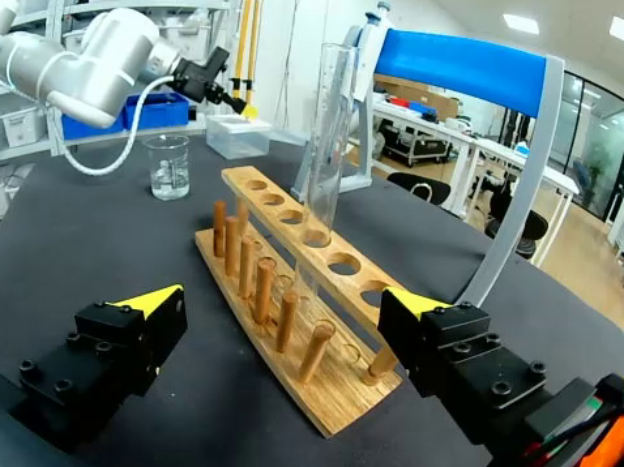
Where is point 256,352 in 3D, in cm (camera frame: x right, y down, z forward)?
(-4.1, 9.5, 19.9)

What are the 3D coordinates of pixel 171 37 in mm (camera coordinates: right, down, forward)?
(-812, -1135, 1154)

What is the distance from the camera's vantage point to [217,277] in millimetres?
244

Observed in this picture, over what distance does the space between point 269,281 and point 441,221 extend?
347 millimetres

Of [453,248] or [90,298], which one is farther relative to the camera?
[453,248]

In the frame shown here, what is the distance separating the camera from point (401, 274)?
11.93 inches

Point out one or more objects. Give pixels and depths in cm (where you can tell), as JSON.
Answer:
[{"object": "wooden rack", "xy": [293, 295], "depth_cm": 16.0}, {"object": "blue-topped stand", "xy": [462, 72], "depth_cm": 22.2}, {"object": "glass test tube", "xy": [325, 144]}, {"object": "beaker", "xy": [169, 166]}]

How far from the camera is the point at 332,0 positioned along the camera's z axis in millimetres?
2133

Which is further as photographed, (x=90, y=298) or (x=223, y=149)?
(x=223, y=149)

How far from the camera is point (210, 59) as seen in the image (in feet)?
1.289

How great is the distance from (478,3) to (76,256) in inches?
195.17

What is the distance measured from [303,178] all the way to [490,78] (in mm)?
289

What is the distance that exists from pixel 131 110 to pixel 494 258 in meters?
1.750

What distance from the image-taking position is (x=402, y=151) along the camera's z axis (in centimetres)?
315.5

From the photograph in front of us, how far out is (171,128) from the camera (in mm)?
1470

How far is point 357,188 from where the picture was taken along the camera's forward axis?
1.578 feet

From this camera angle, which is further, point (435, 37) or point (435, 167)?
point (435, 167)

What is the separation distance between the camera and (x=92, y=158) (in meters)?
0.438
